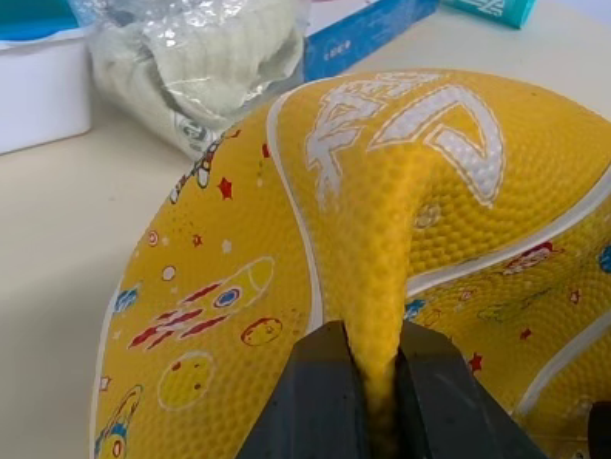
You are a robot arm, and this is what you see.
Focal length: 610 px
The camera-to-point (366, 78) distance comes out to 13.0 cm.
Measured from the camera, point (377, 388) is 7.7 cm away.
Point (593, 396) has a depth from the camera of 14.8 cm.
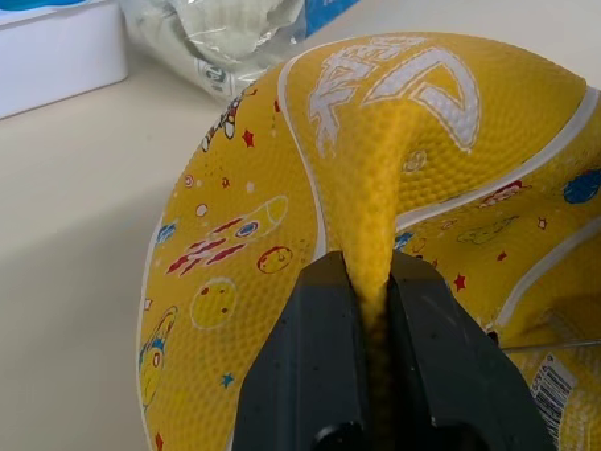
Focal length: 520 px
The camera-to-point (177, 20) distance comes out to 30.1 cm.
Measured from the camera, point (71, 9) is 29.4 cm away.
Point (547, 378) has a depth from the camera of 15.1 cm.
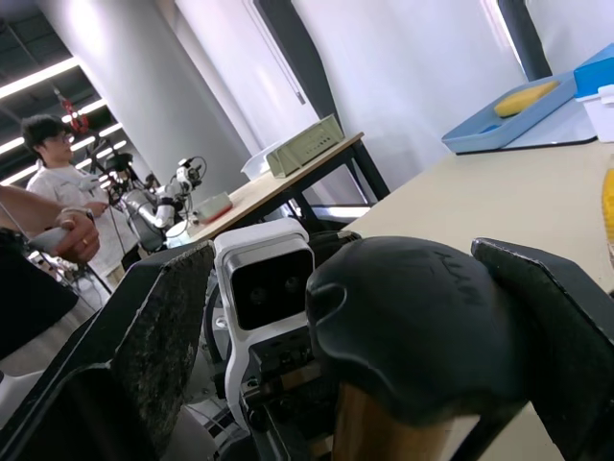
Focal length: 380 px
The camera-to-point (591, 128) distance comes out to 51.0 cm.
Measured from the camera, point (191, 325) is 8.3 cm away.
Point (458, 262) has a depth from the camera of 7.6 cm.
